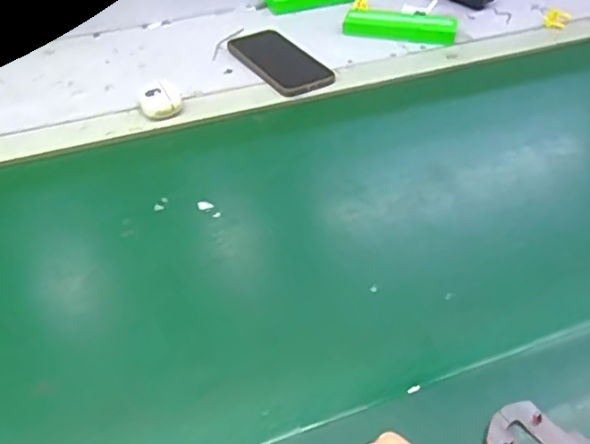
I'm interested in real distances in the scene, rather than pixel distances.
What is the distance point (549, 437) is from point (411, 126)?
35.9cm

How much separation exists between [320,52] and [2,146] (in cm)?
40.2

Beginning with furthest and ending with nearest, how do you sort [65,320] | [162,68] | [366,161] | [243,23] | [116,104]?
[243,23]
[162,68]
[116,104]
[366,161]
[65,320]

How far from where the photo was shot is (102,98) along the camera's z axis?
0.719 m

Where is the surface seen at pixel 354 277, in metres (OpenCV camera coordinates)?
(0.052, 0.049, 0.530)

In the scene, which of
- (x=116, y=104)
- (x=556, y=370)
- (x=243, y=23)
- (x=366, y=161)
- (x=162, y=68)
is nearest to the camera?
(x=556, y=370)

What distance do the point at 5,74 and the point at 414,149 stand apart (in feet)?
1.704

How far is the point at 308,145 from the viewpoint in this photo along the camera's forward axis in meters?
0.642

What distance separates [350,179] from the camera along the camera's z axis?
609mm

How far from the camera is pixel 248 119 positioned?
2.241ft

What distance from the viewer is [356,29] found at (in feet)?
2.726

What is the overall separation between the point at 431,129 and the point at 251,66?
0.250 m

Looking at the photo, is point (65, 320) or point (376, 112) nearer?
point (65, 320)

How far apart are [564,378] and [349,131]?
0.332 meters

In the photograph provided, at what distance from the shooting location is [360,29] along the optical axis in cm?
83.0

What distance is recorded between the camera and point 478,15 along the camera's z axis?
88.8 centimetres

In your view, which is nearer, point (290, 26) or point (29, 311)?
point (29, 311)

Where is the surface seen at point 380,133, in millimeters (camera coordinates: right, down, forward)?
(93, -95, 658)

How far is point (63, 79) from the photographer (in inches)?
29.72

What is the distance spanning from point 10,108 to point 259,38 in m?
0.320

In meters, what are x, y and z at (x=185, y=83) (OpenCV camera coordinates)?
(-0.136, -0.171, 0.754)

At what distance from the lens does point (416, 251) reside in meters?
0.564

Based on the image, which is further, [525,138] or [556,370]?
[525,138]
